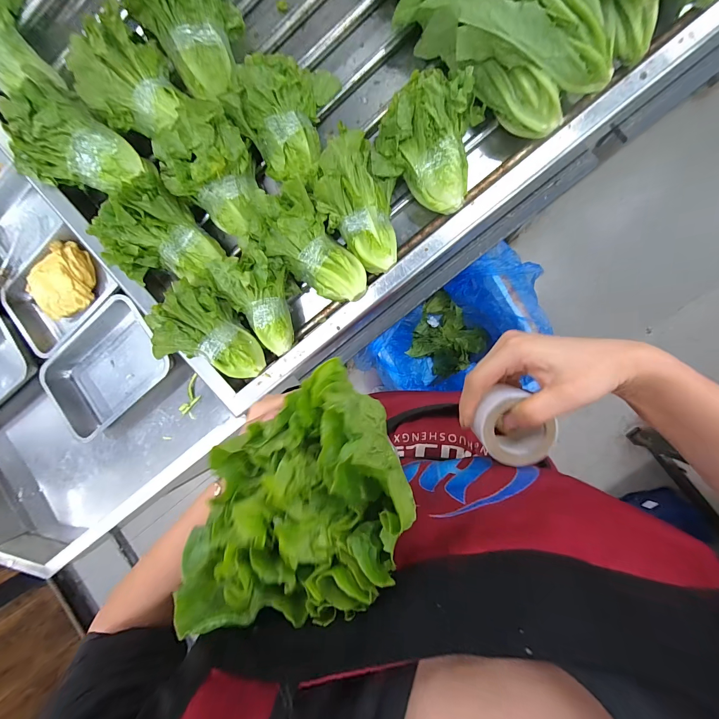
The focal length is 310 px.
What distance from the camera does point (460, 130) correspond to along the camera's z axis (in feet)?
1.52

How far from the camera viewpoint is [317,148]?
495mm

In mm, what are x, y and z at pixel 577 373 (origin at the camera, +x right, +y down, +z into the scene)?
(150, 10, 214)

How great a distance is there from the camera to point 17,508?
80.5 cm

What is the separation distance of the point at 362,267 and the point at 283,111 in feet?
0.83

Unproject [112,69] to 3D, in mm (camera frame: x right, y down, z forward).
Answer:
(-354, -416, 449)

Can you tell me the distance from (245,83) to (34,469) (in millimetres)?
1020

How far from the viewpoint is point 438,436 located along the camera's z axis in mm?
344

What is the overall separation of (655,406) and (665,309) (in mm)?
1381

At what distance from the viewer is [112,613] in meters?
0.27

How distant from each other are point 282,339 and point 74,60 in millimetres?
478

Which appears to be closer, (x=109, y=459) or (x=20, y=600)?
(x=109, y=459)

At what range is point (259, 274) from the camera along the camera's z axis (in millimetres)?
474

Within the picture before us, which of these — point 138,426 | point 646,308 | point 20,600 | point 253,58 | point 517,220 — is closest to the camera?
point 253,58

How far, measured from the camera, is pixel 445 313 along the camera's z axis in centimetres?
119.1

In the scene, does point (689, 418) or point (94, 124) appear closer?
point (689, 418)

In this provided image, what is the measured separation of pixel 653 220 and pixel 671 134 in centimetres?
30.2

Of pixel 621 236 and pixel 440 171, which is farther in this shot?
pixel 621 236

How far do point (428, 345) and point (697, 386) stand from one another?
0.98m

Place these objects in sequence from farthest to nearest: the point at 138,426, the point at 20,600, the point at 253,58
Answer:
the point at 20,600
the point at 138,426
the point at 253,58

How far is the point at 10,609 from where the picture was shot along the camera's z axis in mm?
1361

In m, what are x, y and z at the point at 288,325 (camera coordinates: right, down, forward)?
(-0.122, -0.058, 0.537)

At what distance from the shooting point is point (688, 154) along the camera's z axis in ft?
3.78
